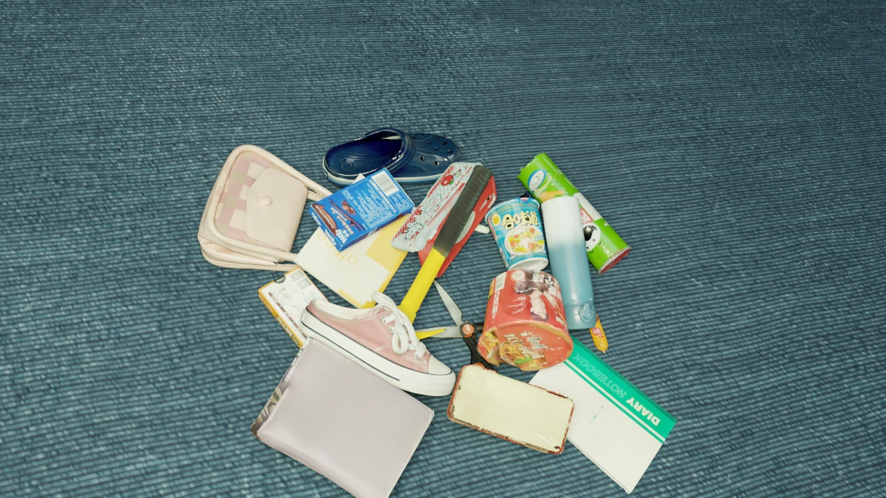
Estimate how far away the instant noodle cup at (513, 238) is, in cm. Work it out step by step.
Opposite edges: (516, 198), (516, 268)
Real size across the line of sight ≈ 12.0 cm
Size in pixels = 268 - 198 = 70 px
Focal length ≈ 640 px
Depth = focal length × real size / size in pixels = 640 × 12.0 / 70 = 109.7 cm
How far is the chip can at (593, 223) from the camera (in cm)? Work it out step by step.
Opposite edges: (527, 163), (617, 263)
Real size across the line of sight ≈ 23.9 cm
Size in pixels = √((617 - 527)² + (263 - 163)²) = 135 px
Depth = focal length × real size / size in pixels = 640 × 23.9 / 135 = 113.3 cm
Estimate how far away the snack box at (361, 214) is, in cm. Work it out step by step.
Opposite edges: (321, 229), (399, 185)
Real size across the line of sight ≈ 14.6 cm
Size in pixels = √((399 - 321)² + (229 - 185)²) = 90 px
Depth = focal length × real size / size in pixels = 640 × 14.6 / 90 = 103.8 cm
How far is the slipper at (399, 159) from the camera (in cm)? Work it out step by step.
Opposite edges: (323, 158), (460, 153)
Real size across the line of sight ≈ 24.4 cm
Size in pixels = √((460 - 323)² + (158 - 153)²) = 137 px
Depth = focal length × real size / size in pixels = 640 × 24.4 / 137 = 114.0 cm
